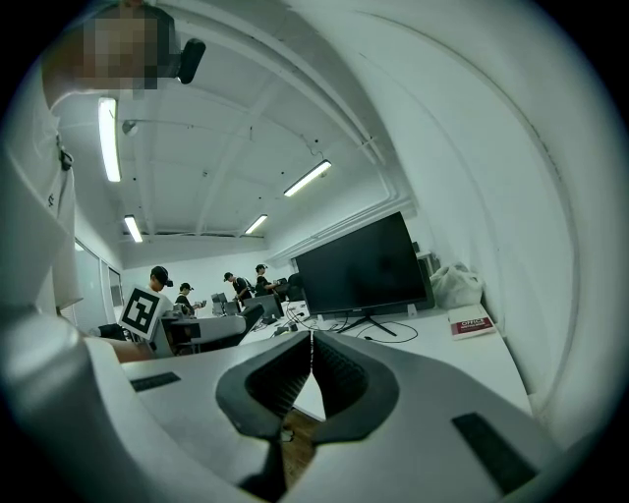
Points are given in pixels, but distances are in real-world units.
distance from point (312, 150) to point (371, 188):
4.9 ft
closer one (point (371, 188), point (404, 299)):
Point (404, 299)
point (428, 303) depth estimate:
1.8 ft
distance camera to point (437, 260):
7.4 ft
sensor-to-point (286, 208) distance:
14.5 ft
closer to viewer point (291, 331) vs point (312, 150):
Point (291, 331)
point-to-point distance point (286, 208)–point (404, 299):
14.4 ft
